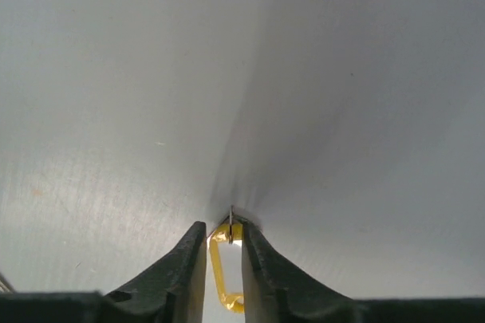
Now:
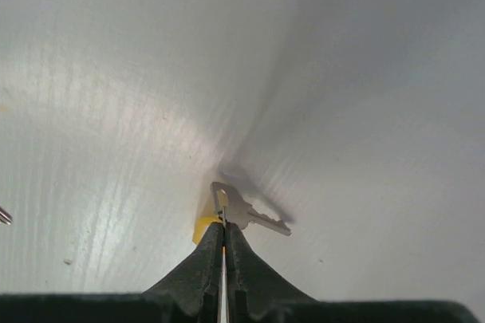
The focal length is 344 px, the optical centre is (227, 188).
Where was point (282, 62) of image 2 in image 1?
[296, 133]
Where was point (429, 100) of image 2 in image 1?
[444, 160]
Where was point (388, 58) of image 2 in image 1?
[395, 123]
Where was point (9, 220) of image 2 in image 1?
hidden
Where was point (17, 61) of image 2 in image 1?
[57, 147]
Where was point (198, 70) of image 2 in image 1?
[218, 145]
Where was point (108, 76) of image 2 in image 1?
[136, 155]
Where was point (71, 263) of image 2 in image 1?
out of view
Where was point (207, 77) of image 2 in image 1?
[227, 151]
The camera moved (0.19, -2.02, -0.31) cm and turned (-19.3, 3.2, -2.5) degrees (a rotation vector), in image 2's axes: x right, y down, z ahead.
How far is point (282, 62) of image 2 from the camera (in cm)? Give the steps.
Match in image 1: (296, 133)
Lens distortion: small
With the camera's turn undone = (296, 133) rotated by (19.3, -3.2, 2.5) degrees = (288, 7)
Parallax in y = 7 - 62 = -55 px
Pixels from centre = 7 - 188 = -181 px
Depth = (focal length * move down - pixels from centre * move ahead) / parallax = (344 * (-2.02) - (-181) * (-0.31)) / (-55) = (-694.88 - 56.11) / (-55) = -750.99 / (-55) = 13.7 cm
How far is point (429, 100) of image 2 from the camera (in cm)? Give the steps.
Match in image 1: (444, 160)
Lens distortion: small
With the camera's turn undone = (444, 160) rotated by (19.3, -3.2, 2.5) degrees = (438, 49)
Parallax in y = 49 - 100 = -51 px
Pixels from centre = 49 - 188 = -139 px
Depth = (focal length * move down - pixels from centre * move ahead) / parallax = (344 * (-2.02) - (-139) * (-0.31)) / (-51) = (-694.88 - 43.09) / (-51) = -737.97 / (-51) = 14.5 cm
